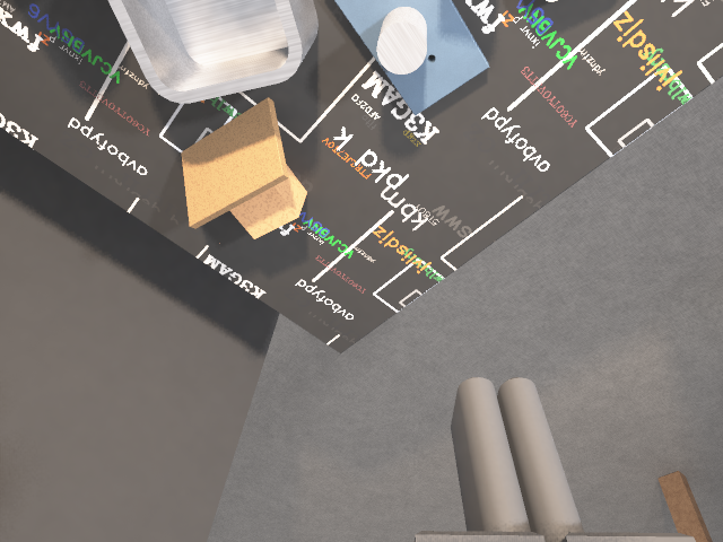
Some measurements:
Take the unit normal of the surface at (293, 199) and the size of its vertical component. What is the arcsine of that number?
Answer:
1 degree.
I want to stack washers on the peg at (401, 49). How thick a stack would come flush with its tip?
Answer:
4.1 centimeters.
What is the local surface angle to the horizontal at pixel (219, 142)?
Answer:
55 degrees.
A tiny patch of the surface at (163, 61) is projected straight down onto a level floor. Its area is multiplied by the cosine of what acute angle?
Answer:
90 degrees.
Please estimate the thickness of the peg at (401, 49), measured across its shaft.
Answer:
3.1 centimeters.
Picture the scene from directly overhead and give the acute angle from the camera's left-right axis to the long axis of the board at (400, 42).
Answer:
53 degrees.
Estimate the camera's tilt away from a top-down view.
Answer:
39 degrees.
